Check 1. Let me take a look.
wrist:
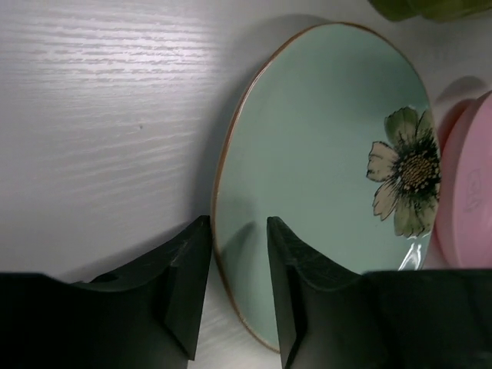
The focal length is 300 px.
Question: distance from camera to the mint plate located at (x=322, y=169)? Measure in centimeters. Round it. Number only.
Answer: 18

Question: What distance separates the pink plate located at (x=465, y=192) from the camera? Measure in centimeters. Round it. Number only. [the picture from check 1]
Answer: 30

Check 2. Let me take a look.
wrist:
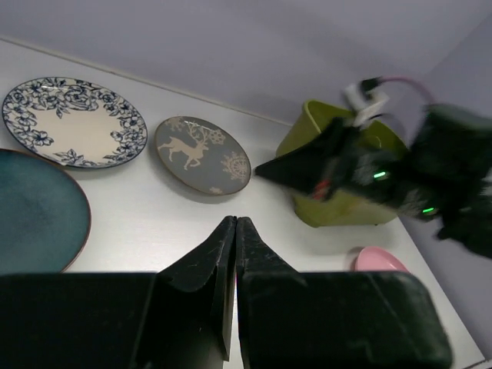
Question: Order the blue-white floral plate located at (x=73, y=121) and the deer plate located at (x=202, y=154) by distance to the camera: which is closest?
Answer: blue-white floral plate

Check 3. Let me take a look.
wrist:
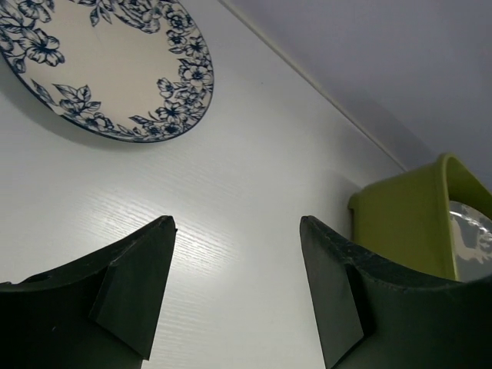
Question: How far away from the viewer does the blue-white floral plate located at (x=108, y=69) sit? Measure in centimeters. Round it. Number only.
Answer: 30

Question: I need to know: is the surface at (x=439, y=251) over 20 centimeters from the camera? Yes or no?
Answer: Yes

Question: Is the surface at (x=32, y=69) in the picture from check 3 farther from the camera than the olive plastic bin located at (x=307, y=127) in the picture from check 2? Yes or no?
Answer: No

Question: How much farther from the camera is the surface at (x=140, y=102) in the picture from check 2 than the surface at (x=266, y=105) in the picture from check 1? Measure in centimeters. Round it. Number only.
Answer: 49

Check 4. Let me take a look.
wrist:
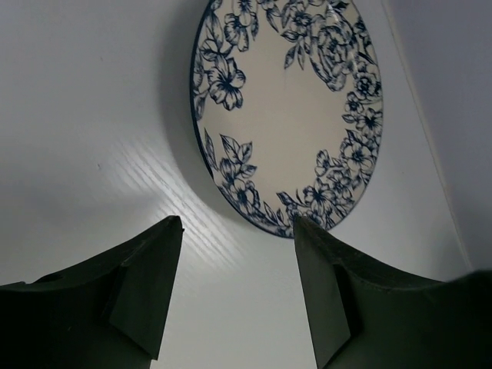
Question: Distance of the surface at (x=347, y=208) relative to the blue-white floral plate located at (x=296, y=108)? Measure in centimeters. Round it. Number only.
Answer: 10

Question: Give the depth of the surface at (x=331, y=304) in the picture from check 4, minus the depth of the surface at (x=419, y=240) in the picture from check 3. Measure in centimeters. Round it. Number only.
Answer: -32

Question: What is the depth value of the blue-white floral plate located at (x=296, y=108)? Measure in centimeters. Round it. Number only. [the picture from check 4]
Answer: 25

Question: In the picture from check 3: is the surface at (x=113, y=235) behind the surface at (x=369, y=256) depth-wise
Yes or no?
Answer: Yes

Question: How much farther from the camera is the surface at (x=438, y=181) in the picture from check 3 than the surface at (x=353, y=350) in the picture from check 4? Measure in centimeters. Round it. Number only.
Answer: 34

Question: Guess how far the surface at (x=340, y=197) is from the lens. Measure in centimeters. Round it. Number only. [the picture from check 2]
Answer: 58

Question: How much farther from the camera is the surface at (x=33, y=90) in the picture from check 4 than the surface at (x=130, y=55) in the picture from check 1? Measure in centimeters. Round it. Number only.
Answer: 2

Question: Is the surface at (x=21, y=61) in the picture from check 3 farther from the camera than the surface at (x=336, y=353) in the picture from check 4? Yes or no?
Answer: Yes

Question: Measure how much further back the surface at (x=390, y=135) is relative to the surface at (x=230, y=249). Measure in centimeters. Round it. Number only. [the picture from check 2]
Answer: 73

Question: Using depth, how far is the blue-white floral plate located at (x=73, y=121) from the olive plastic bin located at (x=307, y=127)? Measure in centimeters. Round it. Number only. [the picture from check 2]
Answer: 44

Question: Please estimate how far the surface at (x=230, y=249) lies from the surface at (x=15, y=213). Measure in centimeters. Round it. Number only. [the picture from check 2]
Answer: 39

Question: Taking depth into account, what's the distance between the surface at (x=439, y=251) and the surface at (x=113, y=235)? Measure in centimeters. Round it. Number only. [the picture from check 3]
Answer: 38

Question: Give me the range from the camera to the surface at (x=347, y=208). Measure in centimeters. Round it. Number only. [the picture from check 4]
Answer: 28

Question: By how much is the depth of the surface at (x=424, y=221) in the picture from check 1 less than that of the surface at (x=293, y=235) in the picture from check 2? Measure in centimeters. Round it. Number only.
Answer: 39

